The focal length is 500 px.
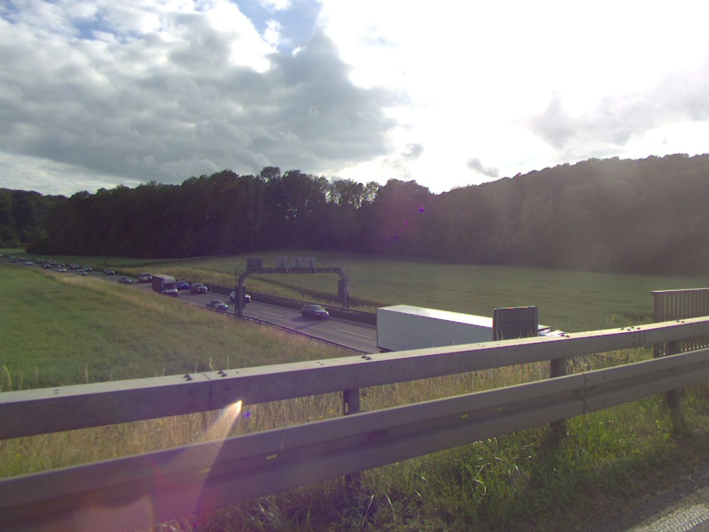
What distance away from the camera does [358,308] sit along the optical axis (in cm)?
5692

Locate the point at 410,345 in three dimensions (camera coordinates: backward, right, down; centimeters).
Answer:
(-3531, 396, 544)

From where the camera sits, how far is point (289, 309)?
61185 millimetres

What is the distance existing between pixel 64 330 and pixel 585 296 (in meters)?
59.1

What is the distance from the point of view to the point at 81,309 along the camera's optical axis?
48.7m

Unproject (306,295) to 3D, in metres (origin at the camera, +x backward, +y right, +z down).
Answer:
(-66.41, -6.34, 3.77)

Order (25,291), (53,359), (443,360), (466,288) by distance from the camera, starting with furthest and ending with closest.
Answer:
1. (466,288)
2. (25,291)
3. (443,360)
4. (53,359)

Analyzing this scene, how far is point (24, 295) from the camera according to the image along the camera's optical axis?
60.3 m

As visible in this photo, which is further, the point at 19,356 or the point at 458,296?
the point at 458,296

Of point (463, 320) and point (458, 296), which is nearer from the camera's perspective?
point (463, 320)

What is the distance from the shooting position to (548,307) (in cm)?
5400

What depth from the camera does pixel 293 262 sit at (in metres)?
56.9

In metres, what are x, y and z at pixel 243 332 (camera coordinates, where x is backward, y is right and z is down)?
(-39.55, -8.73, 5.02)

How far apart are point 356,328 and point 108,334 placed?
2160cm

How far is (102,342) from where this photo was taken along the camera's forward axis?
3244 centimetres

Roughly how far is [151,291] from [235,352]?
42763 millimetres

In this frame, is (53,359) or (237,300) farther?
(237,300)

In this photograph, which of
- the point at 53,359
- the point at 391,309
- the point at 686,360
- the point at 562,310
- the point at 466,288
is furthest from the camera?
the point at 466,288

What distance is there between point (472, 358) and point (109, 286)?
54938mm

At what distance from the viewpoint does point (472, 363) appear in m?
30.3

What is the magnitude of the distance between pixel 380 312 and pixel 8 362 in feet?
75.6

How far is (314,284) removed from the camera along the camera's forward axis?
256 ft

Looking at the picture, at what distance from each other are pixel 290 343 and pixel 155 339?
8.87 metres
